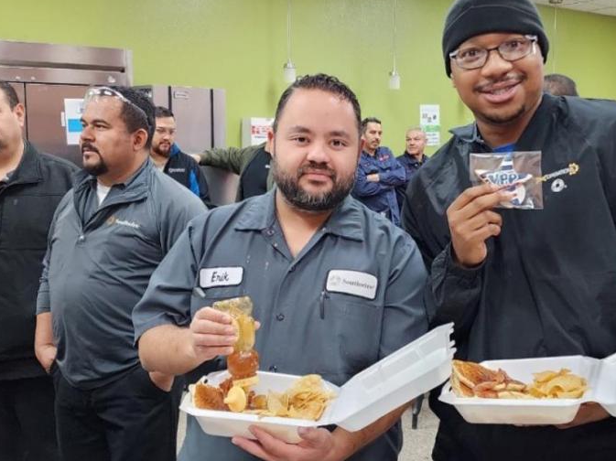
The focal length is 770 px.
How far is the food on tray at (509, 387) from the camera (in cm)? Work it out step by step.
Opposite edges: (450, 377), (586, 388)
Physical span ≈ 24.8 cm
Span in pixels = √((586 - 450)² + (388 - 377)²) = 136 px
Depth = focal length × physical span / span in pixels = 770 × 24.8 / 136 = 140.4 cm
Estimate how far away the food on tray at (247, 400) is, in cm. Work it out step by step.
Opposite edges: (190, 396), (333, 396)
Physical span ≈ 26.5 cm
Span in pixels = 333 - 190 = 143 px
Depth = focal length × physical span / span in pixels = 770 × 26.5 / 143 = 142.7 cm
